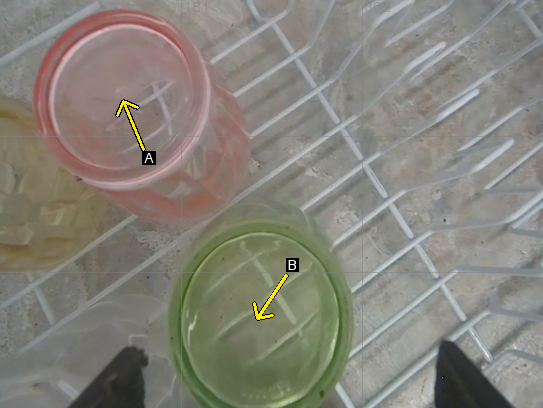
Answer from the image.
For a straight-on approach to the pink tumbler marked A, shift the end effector two inches left and two inches up.
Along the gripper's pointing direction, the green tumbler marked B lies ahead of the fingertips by one inch.
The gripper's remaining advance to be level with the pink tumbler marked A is three inches.
